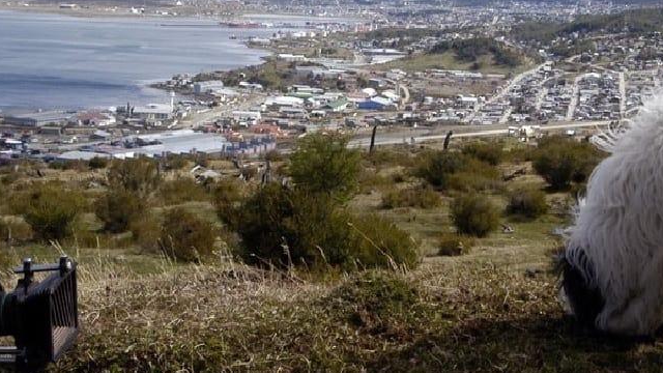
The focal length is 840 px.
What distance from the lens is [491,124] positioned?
156ft

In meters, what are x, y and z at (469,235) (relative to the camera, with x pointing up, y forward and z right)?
(-0.77, 13.24, 2.18)

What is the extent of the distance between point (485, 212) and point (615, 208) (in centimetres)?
892

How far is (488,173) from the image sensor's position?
1908 centimetres

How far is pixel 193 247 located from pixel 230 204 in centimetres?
183

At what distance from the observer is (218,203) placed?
15.7 meters

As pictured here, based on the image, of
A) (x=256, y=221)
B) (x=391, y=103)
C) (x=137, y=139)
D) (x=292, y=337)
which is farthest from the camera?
(x=391, y=103)

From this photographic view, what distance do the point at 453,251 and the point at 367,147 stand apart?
20.9m

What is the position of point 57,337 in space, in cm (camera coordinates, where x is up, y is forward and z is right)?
(-80, 455, -145)

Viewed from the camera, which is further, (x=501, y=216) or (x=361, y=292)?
(x=501, y=216)

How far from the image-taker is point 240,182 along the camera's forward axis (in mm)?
21114

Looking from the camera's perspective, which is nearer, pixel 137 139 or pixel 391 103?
pixel 137 139

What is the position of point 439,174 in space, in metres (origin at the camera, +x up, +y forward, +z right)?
(0.27, 18.84, 2.43)

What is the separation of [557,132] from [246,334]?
1337 inches

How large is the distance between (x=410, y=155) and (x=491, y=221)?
11912mm

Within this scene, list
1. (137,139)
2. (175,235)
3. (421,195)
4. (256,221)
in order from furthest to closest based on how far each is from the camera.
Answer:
(137,139) > (421,195) > (175,235) > (256,221)

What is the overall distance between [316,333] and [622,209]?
190 cm

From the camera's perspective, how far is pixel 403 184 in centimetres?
1928

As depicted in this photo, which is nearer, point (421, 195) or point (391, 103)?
point (421, 195)

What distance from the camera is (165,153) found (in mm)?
33872

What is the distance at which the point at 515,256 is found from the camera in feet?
36.0

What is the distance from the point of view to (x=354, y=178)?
14070 mm

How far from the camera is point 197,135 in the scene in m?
43.7
